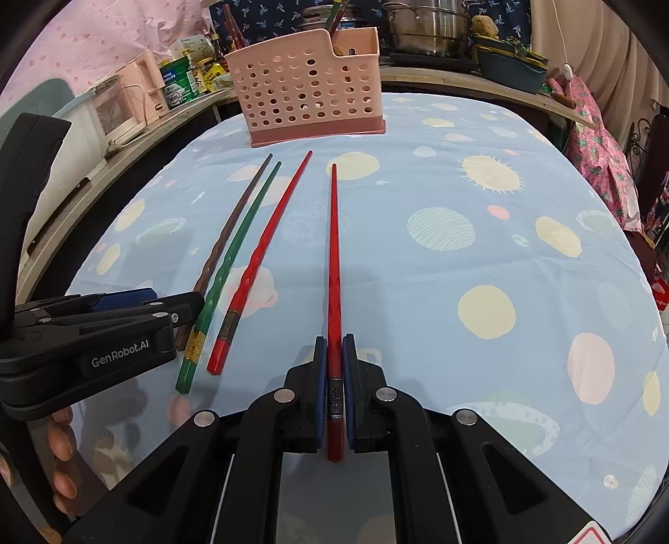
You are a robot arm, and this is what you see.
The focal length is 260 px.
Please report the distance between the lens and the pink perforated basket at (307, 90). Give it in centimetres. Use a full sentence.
From where the picture was taken, the pink perforated basket at (307, 90) is about 24.2 cm away.
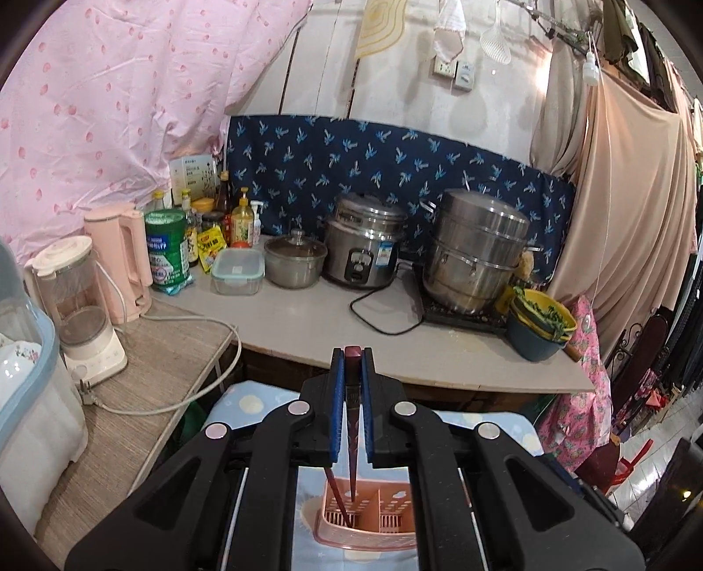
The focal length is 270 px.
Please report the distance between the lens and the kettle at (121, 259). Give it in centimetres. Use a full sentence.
From where the picture was taken, the kettle at (121, 259) is about 38.7 cm away.
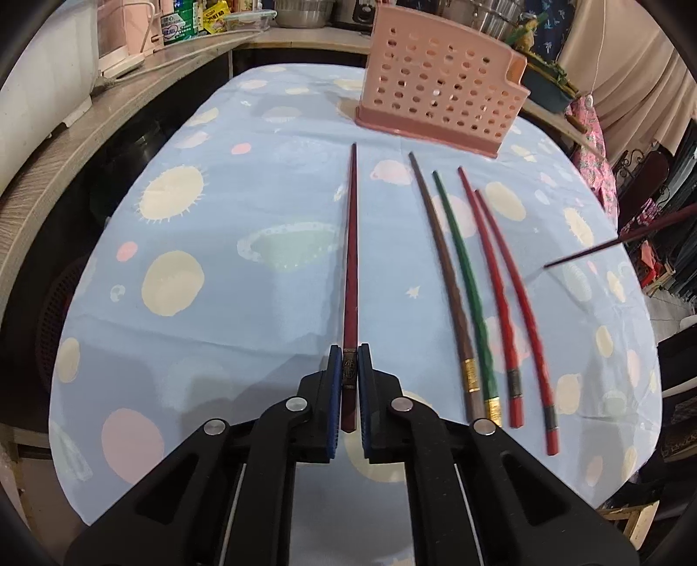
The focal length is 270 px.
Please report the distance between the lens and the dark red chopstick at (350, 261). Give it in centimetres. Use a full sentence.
From where the picture was taken, the dark red chopstick at (350, 261) is about 16.6 cm away.
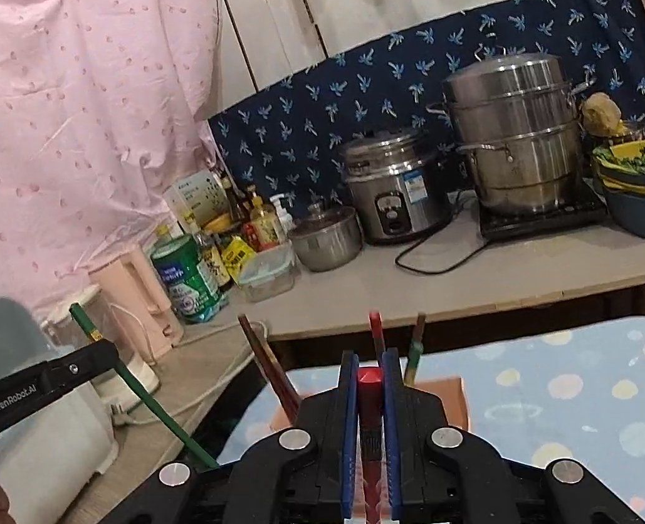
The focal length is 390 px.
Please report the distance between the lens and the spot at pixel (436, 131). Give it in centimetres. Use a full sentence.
From where the picture was taken, the spot at pixel (436, 131) is about 104.6 cm away.
